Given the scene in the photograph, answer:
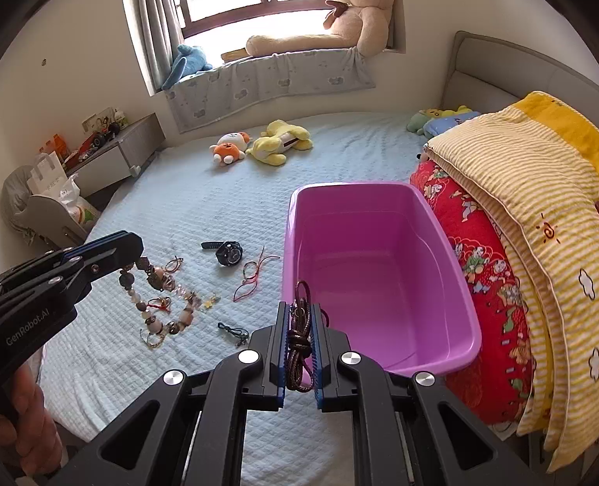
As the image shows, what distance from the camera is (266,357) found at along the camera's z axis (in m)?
0.079

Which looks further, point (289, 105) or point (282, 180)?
point (289, 105)

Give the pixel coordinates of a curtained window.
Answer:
(257, 6)

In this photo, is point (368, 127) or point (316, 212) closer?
point (316, 212)

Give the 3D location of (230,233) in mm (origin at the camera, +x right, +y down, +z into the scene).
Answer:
(-194, -28, 652)

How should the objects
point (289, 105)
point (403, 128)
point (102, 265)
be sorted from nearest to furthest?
point (102, 265) < point (403, 128) < point (289, 105)

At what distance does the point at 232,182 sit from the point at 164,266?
39.2 centimetres

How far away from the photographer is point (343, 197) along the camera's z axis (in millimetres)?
460

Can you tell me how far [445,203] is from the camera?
405 mm

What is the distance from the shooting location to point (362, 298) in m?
0.476

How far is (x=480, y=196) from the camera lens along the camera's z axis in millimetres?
316

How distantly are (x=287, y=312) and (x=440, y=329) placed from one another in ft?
1.052

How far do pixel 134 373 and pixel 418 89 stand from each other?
1.758 meters

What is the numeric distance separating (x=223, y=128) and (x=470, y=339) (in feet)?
4.690

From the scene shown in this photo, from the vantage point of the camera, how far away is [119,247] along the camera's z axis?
10.8 cm

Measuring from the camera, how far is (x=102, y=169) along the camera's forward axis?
2.829 feet

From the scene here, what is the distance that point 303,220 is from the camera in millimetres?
453

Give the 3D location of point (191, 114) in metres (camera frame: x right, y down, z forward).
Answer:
(-0.613, -0.751, 1.130)
